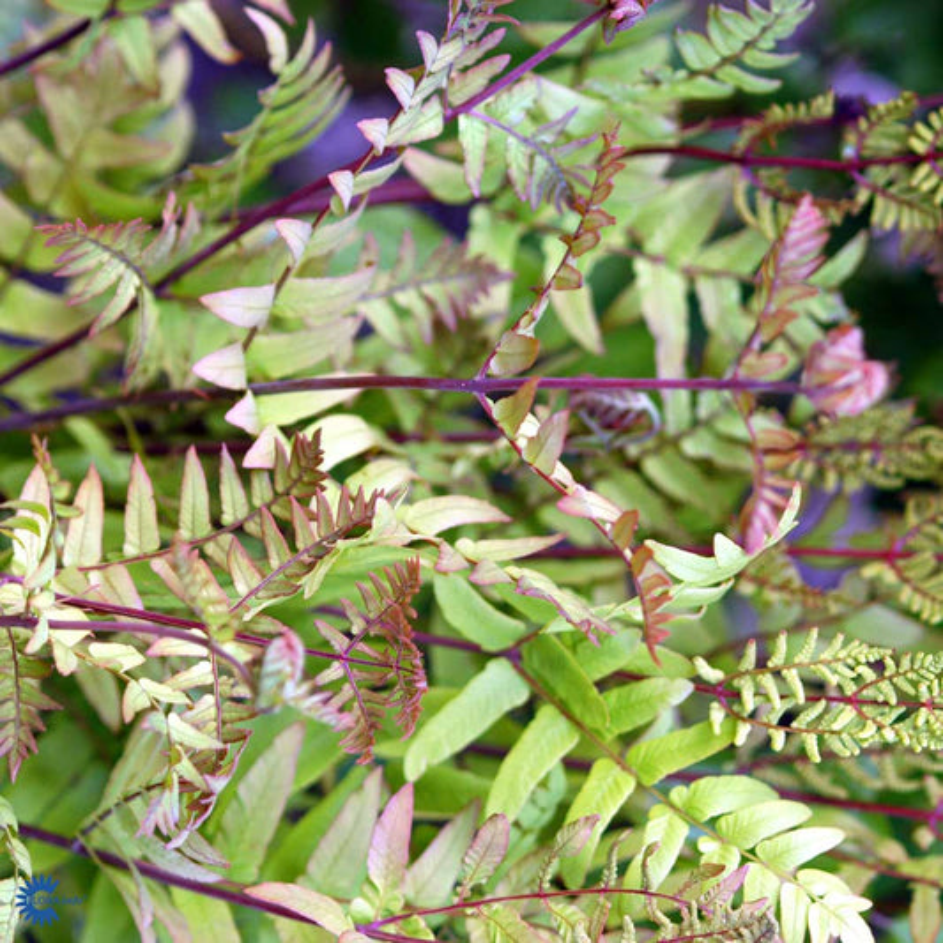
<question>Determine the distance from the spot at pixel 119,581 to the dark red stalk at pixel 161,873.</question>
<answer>~103 millimeters</answer>
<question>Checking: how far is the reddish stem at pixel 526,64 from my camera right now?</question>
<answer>~436 millimeters</answer>
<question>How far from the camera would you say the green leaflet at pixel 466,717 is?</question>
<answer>~489 millimeters</answer>
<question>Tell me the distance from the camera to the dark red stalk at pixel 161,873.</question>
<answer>~479 millimeters</answer>
